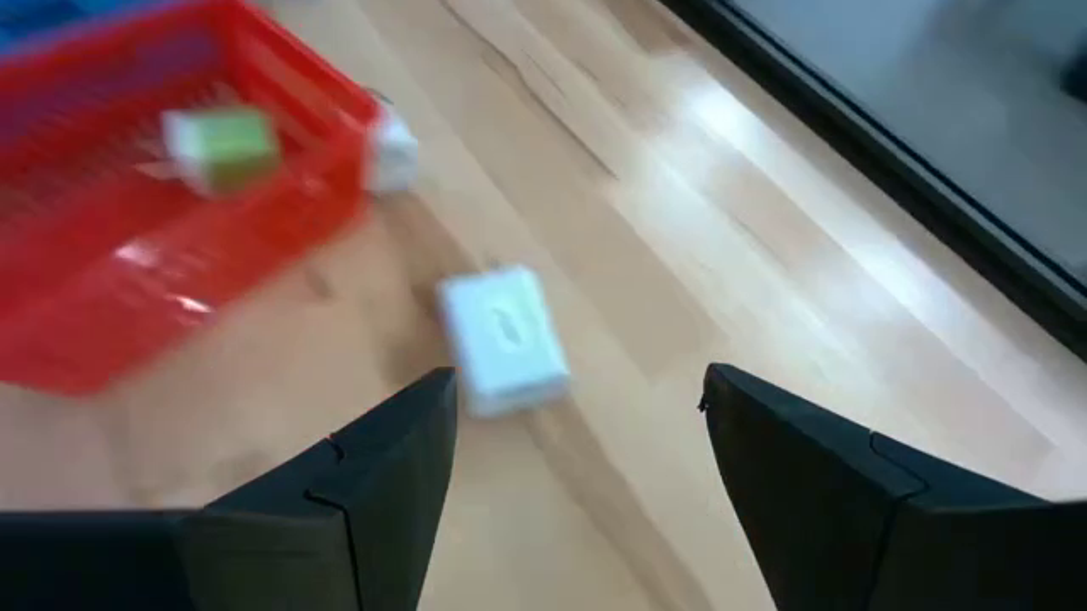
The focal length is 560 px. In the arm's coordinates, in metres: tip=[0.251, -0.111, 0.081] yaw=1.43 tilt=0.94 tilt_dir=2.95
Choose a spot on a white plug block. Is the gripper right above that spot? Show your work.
White plug block: at (506, 350)
Spot straight below the gripper: (548, 515)
Offset right in the picture ≈ -0.017 m
Offset up in the picture ≈ 0.052 m
Picture right, in the arm's axes = (cos(yaw), sin(yaw)) = (cos(1.43), sin(1.43)) = (0.140, 0.990)
Picture up, in the arm's axes = (-sin(yaw), cos(yaw)) = (-0.990, 0.140)
Move = offset right × picture right + offset up × picture up = -0.017 × (0.140, 0.990) + 0.052 × (-0.990, 0.140) = (-0.054, -0.010) m
Target = tip + move = (0.251, -0.111) + (-0.054, -0.010) = (0.197, -0.121) m
Distance to move = √((-0.054)² + (-0.010)²) = 0.055 m
Lined up (within 0.02 m)? 0.055 ≥ 0.02, so no
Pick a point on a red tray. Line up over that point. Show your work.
Red tray: at (129, 255)
Spot straight below the gripper: (548, 515)
Offset right in the picture ≈ -0.135 m
Offset up in the picture ≈ 0.060 m
Picture right, in the arm's axes = (cos(yaw), sin(yaw)) = (cos(1.43), sin(1.43)) = (0.140, 0.990)
Picture up, in the arm's axes = (-sin(yaw), cos(yaw)) = (-0.990, 0.140)
Move = offset right × picture right + offset up × picture up = -0.135 × (0.140, 0.990) + 0.060 × (-0.990, 0.140) = (-0.078, -0.125) m
Target = tip + move = (0.251, -0.111) + (-0.078, -0.125) = (0.173, -0.236) m
Distance to move = √((-0.078)² + (-0.125)²) = 0.147 m
Lined up to begin with (within 0.02 m)? 0.147 ≥ 0.02, so no
